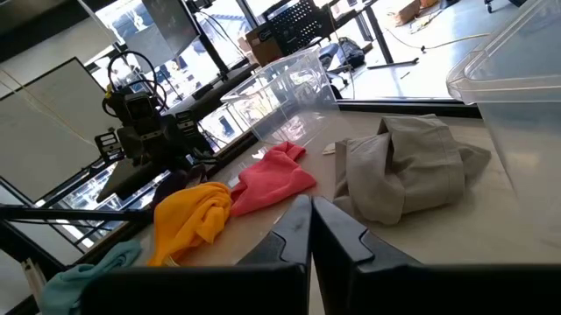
Question: Which way, and how far, should the hand shift sideways to be centered on the grey towel @ (406, 170)? Tell me briefly.
Answer: Approximately 12.0 centimeters to the right.

Question: Which way, and how far, should the hand shift sideways to be centered on the yellow towel @ (191, 213)? Tell me briefly.
Answer: Approximately 17.3 centimeters to the left.

Question: fingertips to the grey towel @ (406, 170), forward component along the approach axis only? Tell me briefly.
Answer: 19.1 centimeters more.

Question: How deep is the yellow towel @ (191, 213) relative to the fingertips, in the gripper's pointing direction? Tell me briefly.
Answer: It's 32.7 centimeters.

Question: In the image seen by the wrist camera, must the arm shift upward or downward to aim at the yellow towel @ (191, 213)? Tell me briefly.
Answer: Shift down.

